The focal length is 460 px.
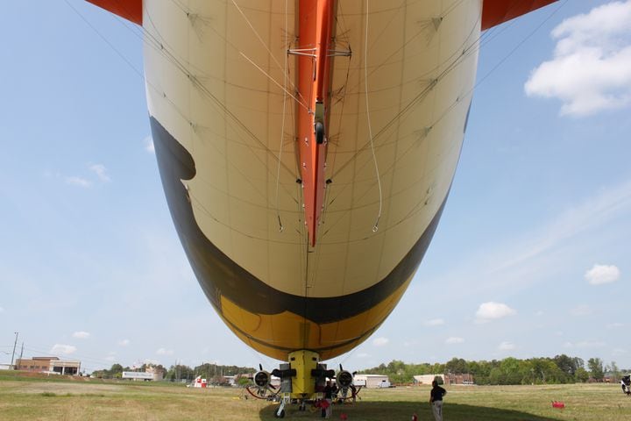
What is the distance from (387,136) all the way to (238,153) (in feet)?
8.70

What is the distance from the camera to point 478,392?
33562 millimetres

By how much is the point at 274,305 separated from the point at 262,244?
1894 millimetres

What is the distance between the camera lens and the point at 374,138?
790 cm

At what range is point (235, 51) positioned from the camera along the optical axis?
284 inches

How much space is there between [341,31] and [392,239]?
4.80m

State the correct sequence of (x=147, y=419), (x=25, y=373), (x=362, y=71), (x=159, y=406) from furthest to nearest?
(x=25, y=373), (x=159, y=406), (x=147, y=419), (x=362, y=71)

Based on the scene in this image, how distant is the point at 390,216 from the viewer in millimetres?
9352

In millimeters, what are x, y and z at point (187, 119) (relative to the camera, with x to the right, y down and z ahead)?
(-2394, -1691, 8609)

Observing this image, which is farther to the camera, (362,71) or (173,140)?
(173,140)

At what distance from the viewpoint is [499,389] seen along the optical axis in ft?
130

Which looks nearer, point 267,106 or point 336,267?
point 267,106

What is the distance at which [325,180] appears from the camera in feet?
26.6

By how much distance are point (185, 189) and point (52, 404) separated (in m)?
11.7

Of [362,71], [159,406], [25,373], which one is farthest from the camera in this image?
[25,373]

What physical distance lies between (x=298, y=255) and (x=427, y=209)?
3291 mm

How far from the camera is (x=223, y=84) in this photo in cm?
755

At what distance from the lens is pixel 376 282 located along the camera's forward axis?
1078 cm

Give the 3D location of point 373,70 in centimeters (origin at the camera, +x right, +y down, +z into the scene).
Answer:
(90, -217, 715)

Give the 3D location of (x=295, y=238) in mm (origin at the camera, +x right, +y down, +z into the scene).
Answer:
(-392, 549, 9188)

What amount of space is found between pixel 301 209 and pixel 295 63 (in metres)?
2.78

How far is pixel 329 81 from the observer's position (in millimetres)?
6961

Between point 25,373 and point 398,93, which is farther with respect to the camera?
point 25,373
